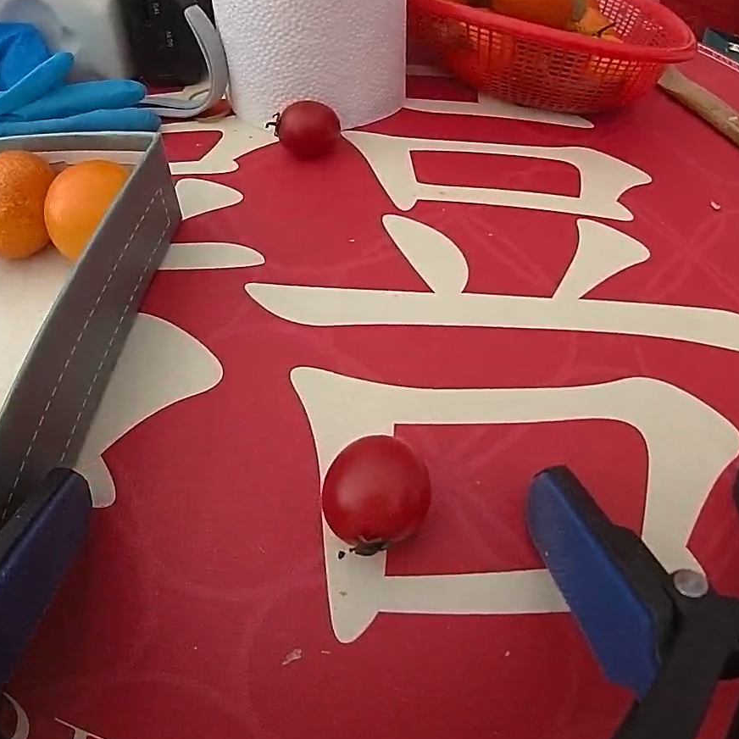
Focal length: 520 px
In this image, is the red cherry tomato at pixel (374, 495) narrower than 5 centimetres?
Yep

